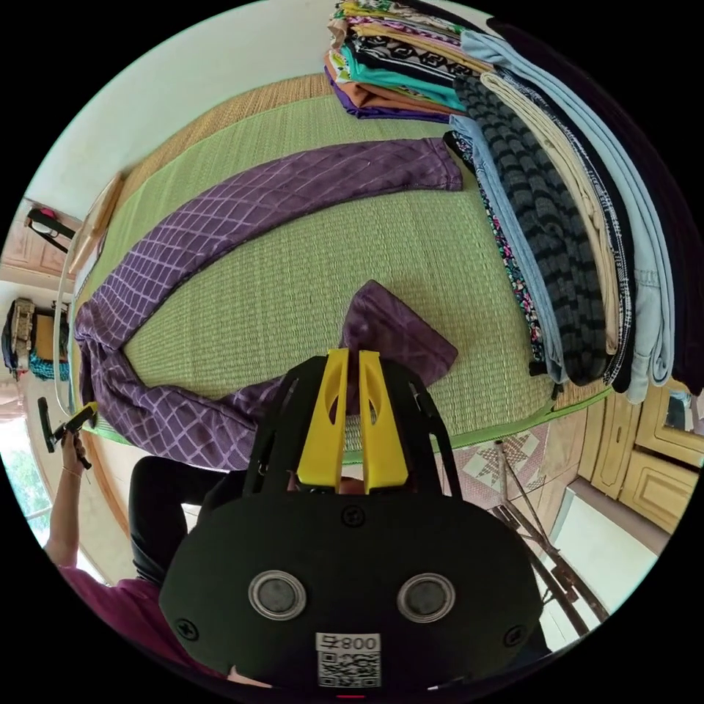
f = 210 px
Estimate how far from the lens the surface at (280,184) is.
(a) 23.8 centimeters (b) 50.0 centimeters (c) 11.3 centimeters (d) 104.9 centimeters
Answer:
a
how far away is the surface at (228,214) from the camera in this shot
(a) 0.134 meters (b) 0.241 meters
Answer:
b
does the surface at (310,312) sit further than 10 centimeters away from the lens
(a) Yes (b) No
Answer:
a
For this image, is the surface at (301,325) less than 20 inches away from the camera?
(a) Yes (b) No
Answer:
a
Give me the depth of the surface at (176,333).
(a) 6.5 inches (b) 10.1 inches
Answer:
b
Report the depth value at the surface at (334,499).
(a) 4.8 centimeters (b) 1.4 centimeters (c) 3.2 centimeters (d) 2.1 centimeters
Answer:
a
